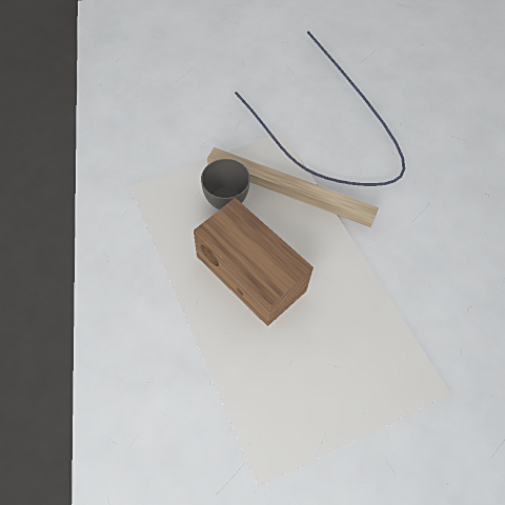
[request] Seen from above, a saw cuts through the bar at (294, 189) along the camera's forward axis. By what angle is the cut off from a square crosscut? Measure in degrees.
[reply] 24°
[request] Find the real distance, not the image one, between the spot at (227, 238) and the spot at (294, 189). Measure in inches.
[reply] 5.7 in
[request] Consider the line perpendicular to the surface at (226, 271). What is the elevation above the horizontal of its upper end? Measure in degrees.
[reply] 0°
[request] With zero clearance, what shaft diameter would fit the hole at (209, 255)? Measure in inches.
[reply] 1.3 in
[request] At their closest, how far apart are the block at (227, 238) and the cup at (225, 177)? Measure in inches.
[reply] 0.5 in
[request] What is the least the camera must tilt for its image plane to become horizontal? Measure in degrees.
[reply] 28°
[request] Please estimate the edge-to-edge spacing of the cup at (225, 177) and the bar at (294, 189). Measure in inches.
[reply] 0.4 in
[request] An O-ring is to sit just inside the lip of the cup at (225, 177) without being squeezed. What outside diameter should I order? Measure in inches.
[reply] 2.4 in
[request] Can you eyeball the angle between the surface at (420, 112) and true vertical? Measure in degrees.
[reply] 90°
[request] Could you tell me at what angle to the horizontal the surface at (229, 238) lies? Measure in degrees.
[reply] 0°
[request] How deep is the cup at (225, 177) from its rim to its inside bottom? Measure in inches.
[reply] 1.8 in
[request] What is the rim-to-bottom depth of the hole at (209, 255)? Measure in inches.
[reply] 0.4 in
